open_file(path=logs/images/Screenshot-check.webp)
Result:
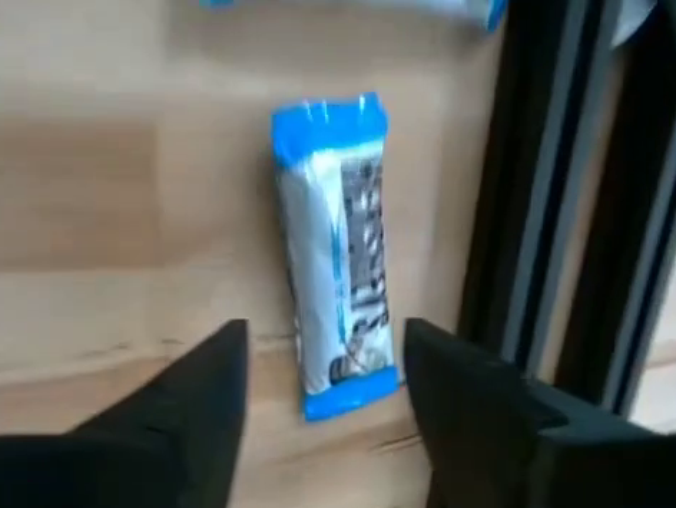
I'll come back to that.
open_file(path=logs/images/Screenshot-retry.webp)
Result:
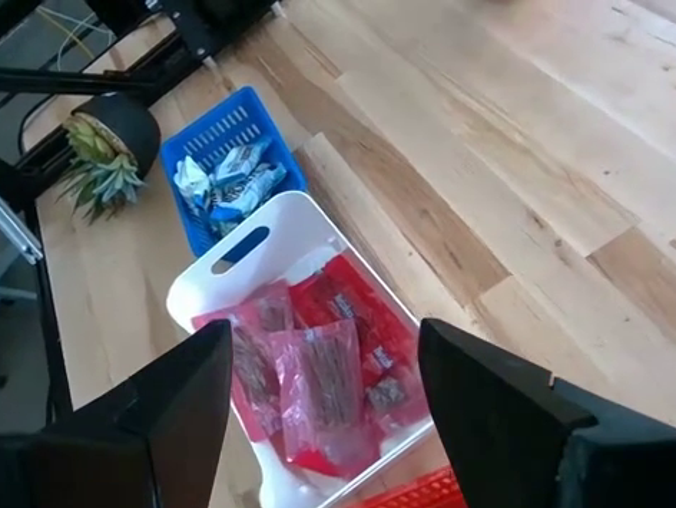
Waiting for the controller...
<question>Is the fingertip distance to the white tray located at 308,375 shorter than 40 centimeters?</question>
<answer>Yes</answer>
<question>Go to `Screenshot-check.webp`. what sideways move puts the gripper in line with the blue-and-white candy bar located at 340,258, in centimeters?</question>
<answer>0.3 centimeters to the right</answer>
